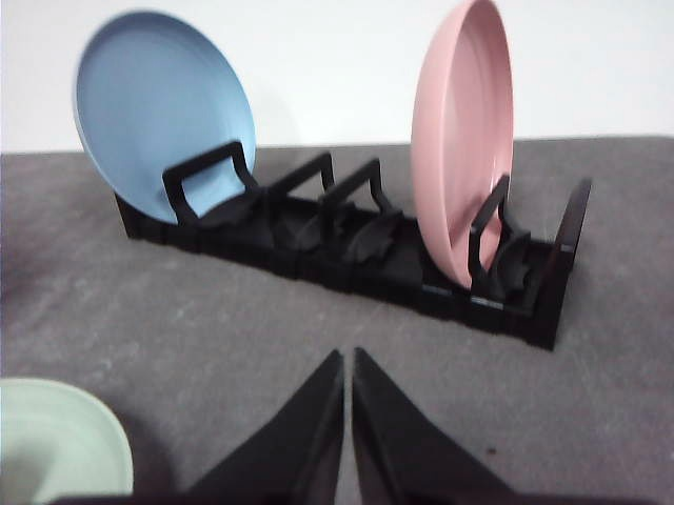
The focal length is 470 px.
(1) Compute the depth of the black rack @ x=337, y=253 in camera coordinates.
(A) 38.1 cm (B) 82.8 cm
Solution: (A) 38.1 cm
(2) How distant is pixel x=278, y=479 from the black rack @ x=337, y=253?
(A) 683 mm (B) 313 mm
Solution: (B) 313 mm
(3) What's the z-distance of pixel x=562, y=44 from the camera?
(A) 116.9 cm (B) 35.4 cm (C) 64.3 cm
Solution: (C) 64.3 cm
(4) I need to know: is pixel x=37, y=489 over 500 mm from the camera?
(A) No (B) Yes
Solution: (A) No
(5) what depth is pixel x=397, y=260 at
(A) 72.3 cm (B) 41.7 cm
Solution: (B) 41.7 cm
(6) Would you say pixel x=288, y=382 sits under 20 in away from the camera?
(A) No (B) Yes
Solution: (B) Yes
